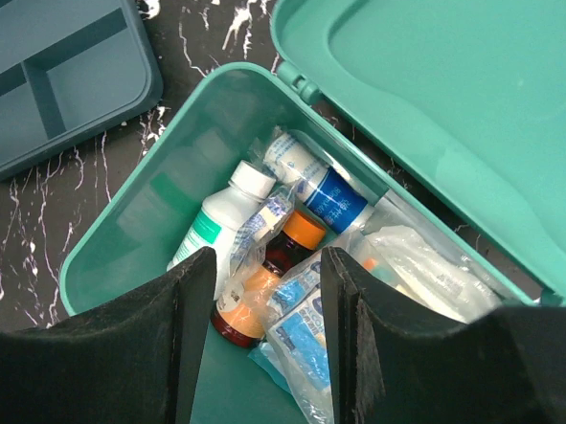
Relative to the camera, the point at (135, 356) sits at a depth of 6.6 cm.
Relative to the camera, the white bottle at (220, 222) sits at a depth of 25.5 cm.
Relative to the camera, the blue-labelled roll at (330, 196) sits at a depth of 24.9 cm.
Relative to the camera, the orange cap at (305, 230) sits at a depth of 24.9 cm.
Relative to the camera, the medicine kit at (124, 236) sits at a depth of 21.5 cm.
